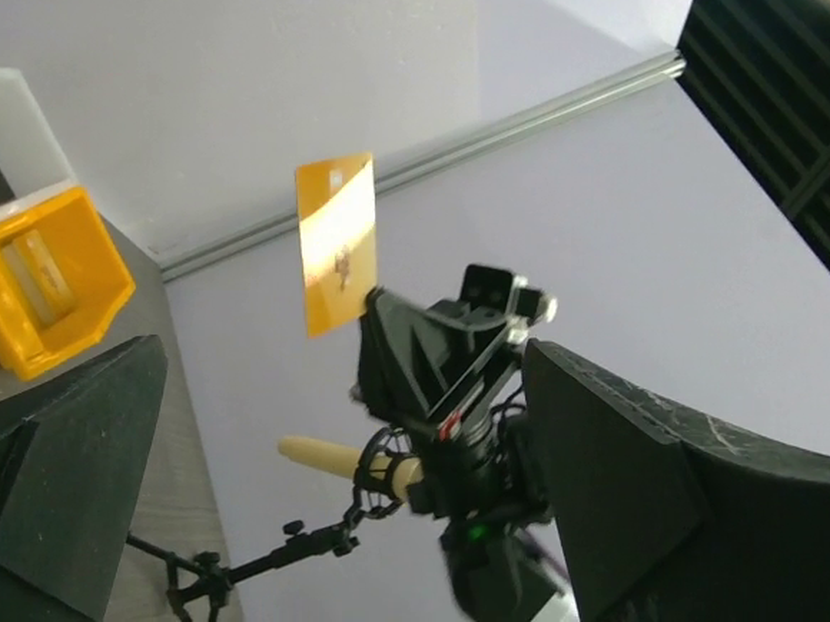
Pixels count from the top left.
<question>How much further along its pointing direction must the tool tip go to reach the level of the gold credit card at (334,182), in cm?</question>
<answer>14.1 cm ahead.</answer>
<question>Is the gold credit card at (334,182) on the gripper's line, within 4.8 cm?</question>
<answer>nope</answer>
